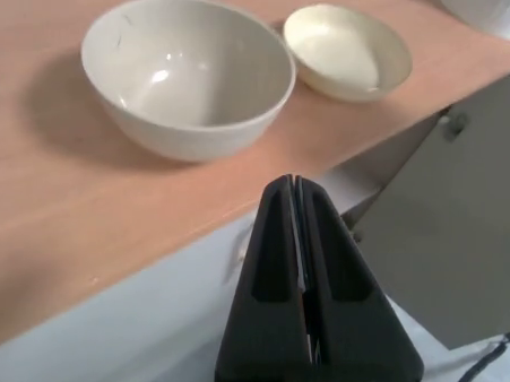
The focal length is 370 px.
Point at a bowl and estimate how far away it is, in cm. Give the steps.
Pixel: (352, 54)
Edge pixels: (284, 30), (406, 78)
Size in the image = sqrt((406 - 284)^2 + (78 - 30)^2) = 131 px
Physical size ≈ 13.9 cm
Distance from the camera = focal length * physical size / size in the image = 370 * 13.9 / 131 = 39.3 cm
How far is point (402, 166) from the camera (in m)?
0.763
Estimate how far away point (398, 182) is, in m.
0.788
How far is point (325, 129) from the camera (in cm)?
35.5
